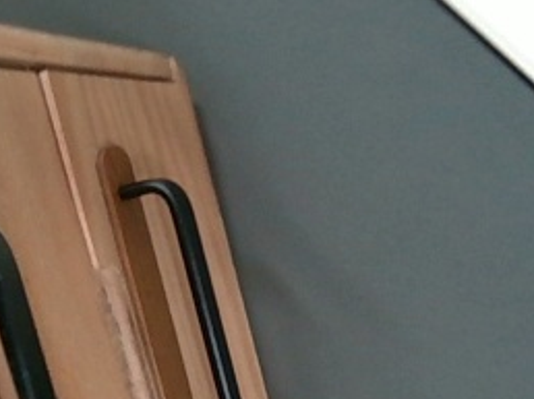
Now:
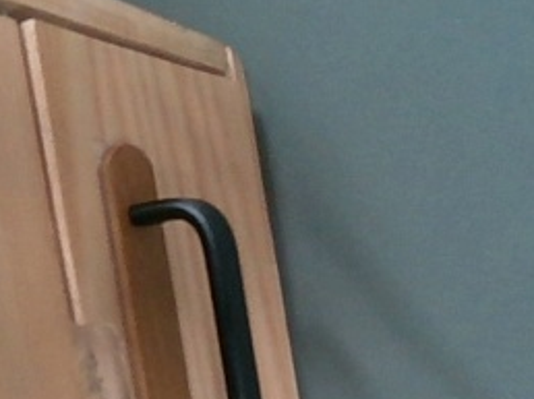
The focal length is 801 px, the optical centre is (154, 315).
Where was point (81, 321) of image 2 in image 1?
[96, 266]
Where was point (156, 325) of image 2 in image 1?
[142, 266]
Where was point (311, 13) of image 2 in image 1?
[231, 27]
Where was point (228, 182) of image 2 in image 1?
[181, 160]
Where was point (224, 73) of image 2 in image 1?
[170, 79]
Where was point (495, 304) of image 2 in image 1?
[379, 232]
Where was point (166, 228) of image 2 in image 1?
[143, 199]
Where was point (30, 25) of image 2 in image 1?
[44, 75]
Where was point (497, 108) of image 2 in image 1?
[368, 90]
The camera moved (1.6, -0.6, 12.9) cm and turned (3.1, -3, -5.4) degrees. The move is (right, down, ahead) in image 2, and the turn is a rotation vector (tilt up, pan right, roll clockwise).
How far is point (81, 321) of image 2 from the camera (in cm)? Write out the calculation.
In image 1: (96, 266)
Lens distortion: small
Without the rotation = (96, 266) rotated by (-3.1, 3, 5.4) degrees = (141, 306)
Disparity in x = 141 - 81 = 60 px
Pixels from centre = 141 - 154 = -13 px
Depth = (focal length · move right - pixels from centre · move ahead) / disparity = (801 · 1.6 - (-13) · 12.9) / 60 = (1281.6 - (-167.7)) / 60 = 1449.3 / 60 = 24.2 cm
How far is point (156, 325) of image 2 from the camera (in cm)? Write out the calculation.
In image 1: (142, 266)
Lens distortion: small
Without the rotation = (142, 266) rotated by (-3.1, 3, 5.4) degrees = (187, 310)
Disparity in x = 187 - 156 = 31 px
Pixels from centre = 187 - 154 = 33 px
Depth = (focal length · move right - pixels from centre · move ahead) / disparity = (801 · 1.6 - 33 · 12.9) / 31 = (1281.6 - 425.7) / 31 = 855.9 / 31 = 27.6 cm
